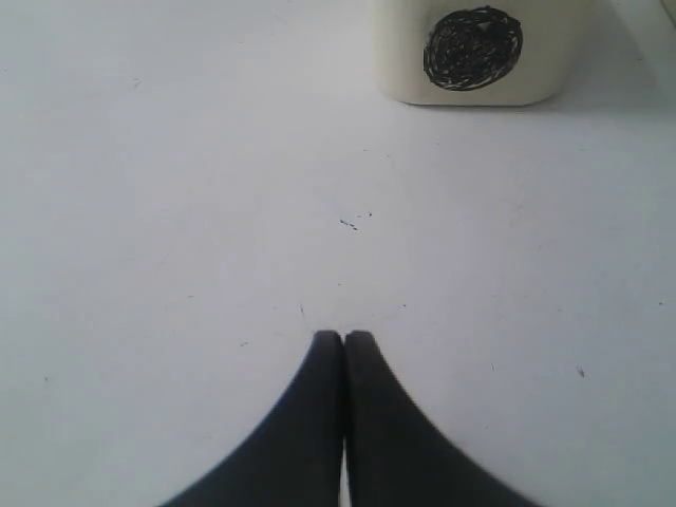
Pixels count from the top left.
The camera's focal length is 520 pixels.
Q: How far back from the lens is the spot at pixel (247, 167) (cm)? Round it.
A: 36 cm
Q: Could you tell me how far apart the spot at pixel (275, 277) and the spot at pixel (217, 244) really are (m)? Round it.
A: 0.05 m
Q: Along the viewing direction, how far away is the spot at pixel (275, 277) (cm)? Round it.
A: 29 cm
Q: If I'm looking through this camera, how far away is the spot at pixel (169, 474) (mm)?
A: 219 mm
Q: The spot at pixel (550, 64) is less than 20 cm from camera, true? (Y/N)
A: N
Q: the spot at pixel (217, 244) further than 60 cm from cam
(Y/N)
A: N
